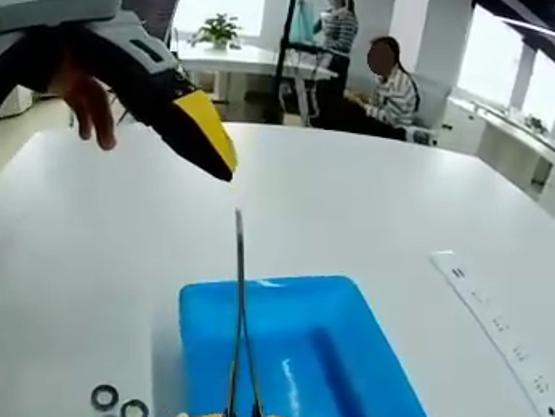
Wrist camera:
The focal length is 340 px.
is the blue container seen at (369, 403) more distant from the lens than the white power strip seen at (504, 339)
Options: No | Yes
No
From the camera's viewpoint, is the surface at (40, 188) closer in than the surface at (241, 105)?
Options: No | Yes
Yes
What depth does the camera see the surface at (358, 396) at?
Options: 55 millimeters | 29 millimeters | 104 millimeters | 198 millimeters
198 millimeters
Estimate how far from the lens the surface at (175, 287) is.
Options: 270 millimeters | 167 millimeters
270 millimeters
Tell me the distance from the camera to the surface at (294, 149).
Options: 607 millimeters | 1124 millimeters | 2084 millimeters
607 millimeters
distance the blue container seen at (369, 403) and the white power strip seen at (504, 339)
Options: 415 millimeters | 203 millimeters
203 millimeters
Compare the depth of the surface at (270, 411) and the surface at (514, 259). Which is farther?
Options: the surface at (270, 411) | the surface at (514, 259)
the surface at (514, 259)
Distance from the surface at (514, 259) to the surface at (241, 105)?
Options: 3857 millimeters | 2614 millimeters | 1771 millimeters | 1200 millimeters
2614 millimeters
